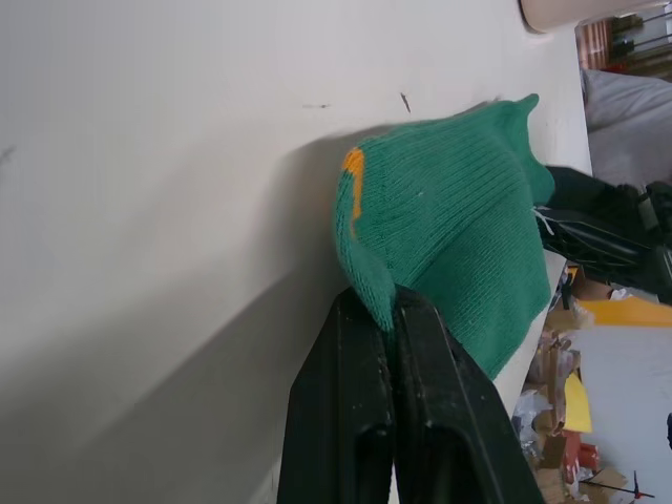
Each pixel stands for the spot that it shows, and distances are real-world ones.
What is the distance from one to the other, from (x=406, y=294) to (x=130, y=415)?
2.07 inches

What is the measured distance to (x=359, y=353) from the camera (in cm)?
6.9

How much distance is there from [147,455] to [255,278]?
0.03 m

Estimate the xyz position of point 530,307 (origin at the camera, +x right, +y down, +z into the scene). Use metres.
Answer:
(0.071, 0.021, 0.153)

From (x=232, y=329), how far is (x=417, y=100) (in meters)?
0.10

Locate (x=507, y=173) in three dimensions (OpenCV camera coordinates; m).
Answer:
(0.061, -0.027, 0.150)

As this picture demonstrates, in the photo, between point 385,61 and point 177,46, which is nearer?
point 177,46

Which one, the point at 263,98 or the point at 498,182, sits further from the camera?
the point at 498,182

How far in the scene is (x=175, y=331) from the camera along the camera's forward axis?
6.8cm

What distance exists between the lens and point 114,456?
0.200 feet

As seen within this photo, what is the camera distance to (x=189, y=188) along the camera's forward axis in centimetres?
7.1

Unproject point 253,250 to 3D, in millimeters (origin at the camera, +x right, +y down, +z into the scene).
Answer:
(-16, 0, 81)

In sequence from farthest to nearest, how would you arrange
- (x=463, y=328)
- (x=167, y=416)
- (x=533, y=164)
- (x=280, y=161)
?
1. (x=533, y=164)
2. (x=463, y=328)
3. (x=280, y=161)
4. (x=167, y=416)

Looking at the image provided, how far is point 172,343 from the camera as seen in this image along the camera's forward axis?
0.07 m

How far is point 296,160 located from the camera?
0.09m

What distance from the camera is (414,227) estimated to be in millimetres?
110

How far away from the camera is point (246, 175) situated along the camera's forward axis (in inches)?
3.16

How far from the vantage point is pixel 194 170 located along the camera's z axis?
0.07m

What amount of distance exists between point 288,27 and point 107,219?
5.9cm

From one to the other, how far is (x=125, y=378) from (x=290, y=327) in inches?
1.32

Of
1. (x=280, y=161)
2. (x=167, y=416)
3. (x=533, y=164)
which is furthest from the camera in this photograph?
(x=533, y=164)

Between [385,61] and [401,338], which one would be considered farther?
[385,61]

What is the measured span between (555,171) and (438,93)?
0.400 feet
